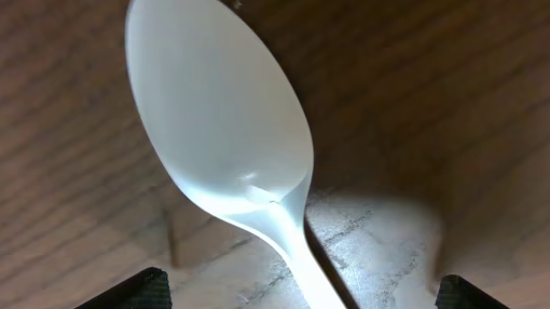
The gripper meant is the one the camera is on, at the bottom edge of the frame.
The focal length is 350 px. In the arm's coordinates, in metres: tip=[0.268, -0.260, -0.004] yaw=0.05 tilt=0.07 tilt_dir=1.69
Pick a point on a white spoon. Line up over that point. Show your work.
White spoon: pixel (223, 119)
Spot straight below the gripper: (300, 278)
Offset right in the picture ≈ -0.020 m
Offset up in the picture ≈ 0.048 m
Picture right, in the arm's axes = (cos(yaw), sin(yaw)) = (cos(0.05), sin(0.05)) = (0.999, 0.050)
Picture up, in the arm's axes = (-sin(yaw), cos(yaw)) = (-0.050, 0.999)
Move = offset right × picture right + offset up × picture up = -0.020 × (0.999, 0.050) + 0.048 × (-0.050, 0.999) = (-0.022, 0.047) m
Goal = tip + move = (0.268, -0.260) + (-0.022, 0.047) = (0.246, -0.213) m
Length of the move = √((-0.022)² + 0.047²) = 0.052 m
Lined up before the move (within 0.02 m)? 0.052 ≥ 0.02, so no
